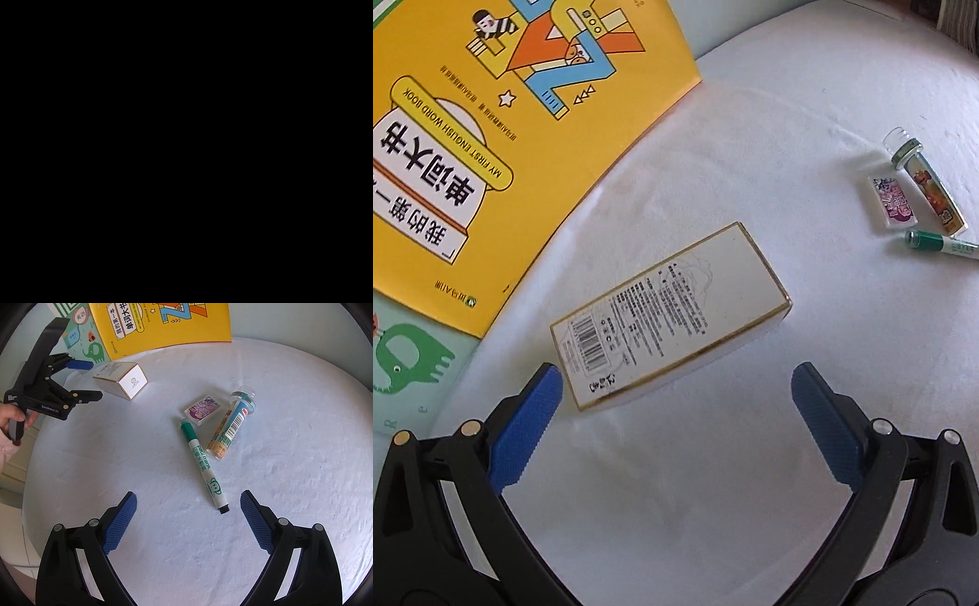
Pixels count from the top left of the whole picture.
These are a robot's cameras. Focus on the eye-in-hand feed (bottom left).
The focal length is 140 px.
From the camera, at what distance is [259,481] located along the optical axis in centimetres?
13.5

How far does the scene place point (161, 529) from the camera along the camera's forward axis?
0.138 meters

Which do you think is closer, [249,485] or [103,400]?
[249,485]

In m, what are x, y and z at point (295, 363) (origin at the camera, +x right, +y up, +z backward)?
(0.216, 0.186, -0.182)

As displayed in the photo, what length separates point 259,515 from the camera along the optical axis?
0.258 ft

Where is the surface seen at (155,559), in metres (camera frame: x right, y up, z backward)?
(-0.036, -0.115, -0.126)

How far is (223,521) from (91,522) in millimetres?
116

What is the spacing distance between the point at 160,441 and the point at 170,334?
0.867 feet

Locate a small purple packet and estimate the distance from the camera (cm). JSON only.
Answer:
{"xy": [202, 409], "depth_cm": 17.2}

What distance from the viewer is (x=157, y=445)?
0.571ft

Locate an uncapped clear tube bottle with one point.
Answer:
(233, 424)

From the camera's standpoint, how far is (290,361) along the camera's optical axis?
0.186m

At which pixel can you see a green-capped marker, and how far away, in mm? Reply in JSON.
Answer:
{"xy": [205, 466], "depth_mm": 143}

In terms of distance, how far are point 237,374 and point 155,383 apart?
0.137 metres

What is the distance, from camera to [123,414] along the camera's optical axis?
0.685 feet

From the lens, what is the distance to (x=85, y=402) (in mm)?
154

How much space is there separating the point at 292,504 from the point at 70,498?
12.74 inches

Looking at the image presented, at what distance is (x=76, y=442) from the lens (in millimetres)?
218

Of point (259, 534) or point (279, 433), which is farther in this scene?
point (279, 433)

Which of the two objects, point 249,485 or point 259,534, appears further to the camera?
point 249,485
